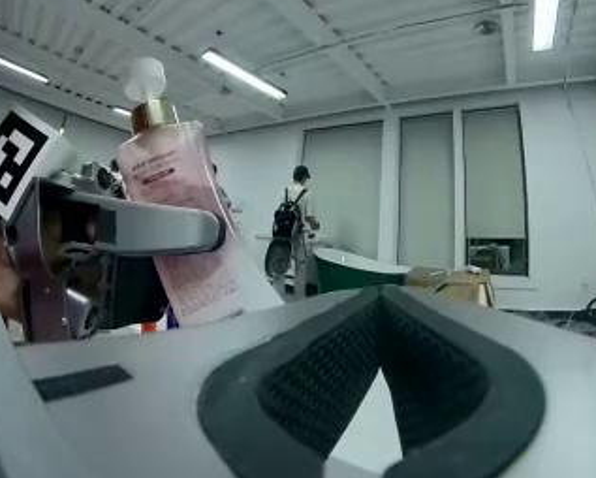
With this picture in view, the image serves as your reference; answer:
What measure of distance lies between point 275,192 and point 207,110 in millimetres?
2318

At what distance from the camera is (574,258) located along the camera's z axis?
2.419m

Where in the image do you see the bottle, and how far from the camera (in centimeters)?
(175, 198), 19.6 centimeters

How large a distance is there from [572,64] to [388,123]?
9.128 feet

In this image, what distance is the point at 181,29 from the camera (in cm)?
284.1

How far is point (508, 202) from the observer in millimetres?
3003

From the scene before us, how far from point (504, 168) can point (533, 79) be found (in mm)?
1251

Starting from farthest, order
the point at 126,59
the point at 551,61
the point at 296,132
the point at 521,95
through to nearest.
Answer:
the point at 296,132 > the point at 126,59 > the point at 521,95 > the point at 551,61

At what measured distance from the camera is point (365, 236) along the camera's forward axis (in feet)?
13.915

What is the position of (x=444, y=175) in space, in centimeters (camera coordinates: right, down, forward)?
(201.2, -79.9, 351.3)

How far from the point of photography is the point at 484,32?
59.77 inches

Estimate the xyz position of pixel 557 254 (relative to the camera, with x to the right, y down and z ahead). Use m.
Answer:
(2.974, 0.418, 2.562)

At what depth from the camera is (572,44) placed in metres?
1.628

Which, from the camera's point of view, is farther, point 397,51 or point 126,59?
point 126,59

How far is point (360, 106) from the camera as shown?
3957 millimetres

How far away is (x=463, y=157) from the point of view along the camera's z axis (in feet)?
10.927

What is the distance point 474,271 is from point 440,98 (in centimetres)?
277.7

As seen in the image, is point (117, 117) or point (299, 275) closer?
point (299, 275)
